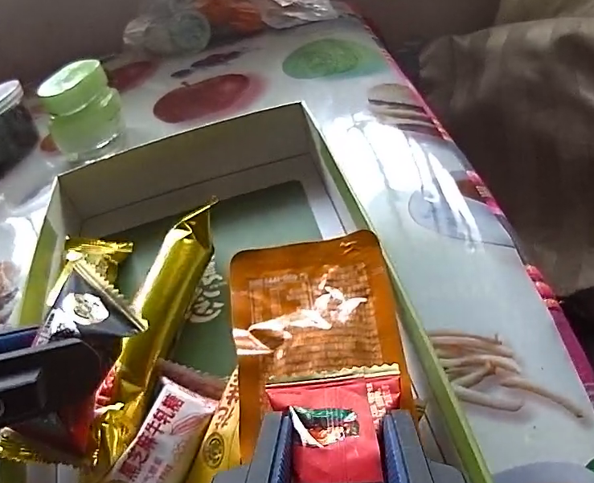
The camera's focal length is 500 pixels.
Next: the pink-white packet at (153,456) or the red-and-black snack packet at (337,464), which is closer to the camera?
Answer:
The red-and-black snack packet
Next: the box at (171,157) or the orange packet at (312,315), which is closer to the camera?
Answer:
The orange packet
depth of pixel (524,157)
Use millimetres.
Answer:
About 506 mm
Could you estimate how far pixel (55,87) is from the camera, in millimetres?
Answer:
About 320 mm
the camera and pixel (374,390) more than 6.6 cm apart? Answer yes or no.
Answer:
Yes
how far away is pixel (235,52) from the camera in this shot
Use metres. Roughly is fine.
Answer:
About 0.46 m
